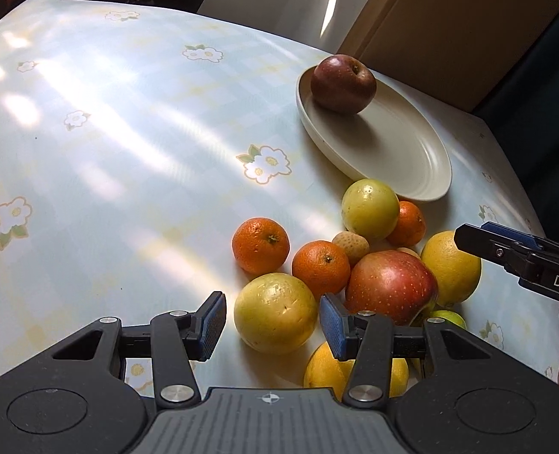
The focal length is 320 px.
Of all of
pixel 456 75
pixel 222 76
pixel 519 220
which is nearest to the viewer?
pixel 222 76

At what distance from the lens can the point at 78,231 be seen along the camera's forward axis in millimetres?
172

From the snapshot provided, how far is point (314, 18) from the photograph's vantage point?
66.1 centimetres

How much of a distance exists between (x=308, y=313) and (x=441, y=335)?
8.9 centimetres

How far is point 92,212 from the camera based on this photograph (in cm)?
18.2

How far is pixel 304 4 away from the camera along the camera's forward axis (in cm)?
73.3

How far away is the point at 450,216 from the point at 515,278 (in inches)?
5.39

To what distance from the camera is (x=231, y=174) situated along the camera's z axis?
23.9 cm

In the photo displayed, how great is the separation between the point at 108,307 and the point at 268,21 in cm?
108.4

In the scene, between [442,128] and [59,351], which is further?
[442,128]

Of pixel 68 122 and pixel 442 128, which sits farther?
pixel 442 128

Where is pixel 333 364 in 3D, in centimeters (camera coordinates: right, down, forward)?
(2.8, 7.1, 15.3)

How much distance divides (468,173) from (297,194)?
0.299 metres

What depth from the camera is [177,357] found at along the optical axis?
0.249ft

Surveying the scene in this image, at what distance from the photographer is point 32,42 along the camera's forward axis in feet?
0.751

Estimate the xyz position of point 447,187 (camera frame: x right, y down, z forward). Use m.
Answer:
(0.176, -0.042, 0.302)

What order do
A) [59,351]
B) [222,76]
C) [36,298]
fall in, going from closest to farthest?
[59,351] → [36,298] → [222,76]

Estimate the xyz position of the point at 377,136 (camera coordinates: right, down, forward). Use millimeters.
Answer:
(109, -100, 333)

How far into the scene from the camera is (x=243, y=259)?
0.625 feet

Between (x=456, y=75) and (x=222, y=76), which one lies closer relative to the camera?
(x=222, y=76)

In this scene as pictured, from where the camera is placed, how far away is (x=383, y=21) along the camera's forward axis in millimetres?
407

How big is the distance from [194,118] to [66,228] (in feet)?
0.460

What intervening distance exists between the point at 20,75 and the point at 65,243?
20.0cm
